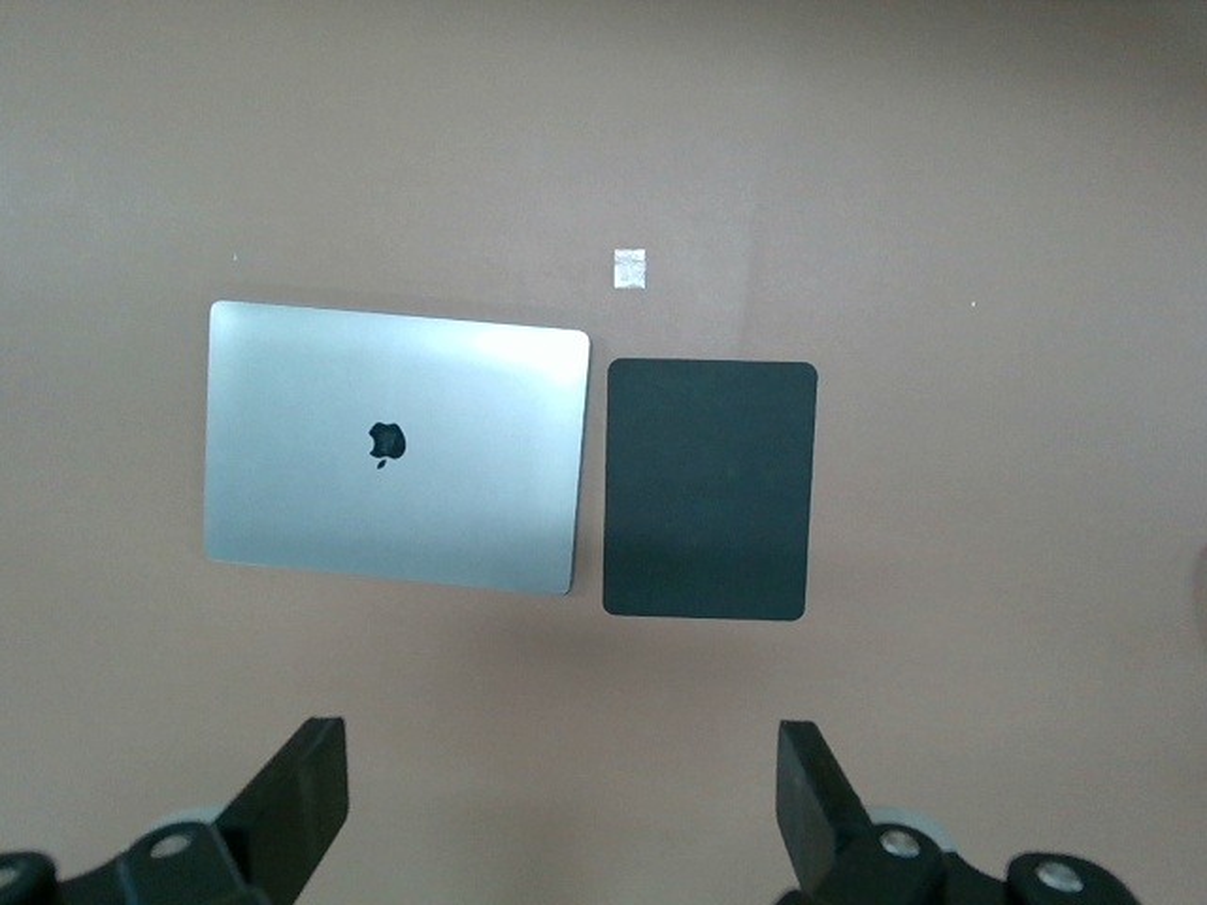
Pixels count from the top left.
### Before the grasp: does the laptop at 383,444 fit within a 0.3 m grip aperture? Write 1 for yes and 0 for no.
1

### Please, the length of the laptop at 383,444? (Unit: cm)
30.6

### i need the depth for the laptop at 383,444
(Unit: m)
0.583

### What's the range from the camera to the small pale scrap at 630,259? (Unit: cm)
56.7

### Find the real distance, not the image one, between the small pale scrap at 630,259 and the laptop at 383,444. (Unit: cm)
24.4

